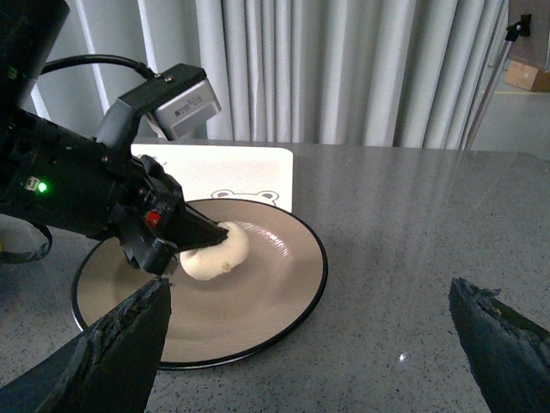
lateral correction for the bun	Left
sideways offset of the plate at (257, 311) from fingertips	0.9 inches left
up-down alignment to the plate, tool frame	5.9 inches down
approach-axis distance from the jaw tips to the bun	6.5 inches
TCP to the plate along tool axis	5.2 inches
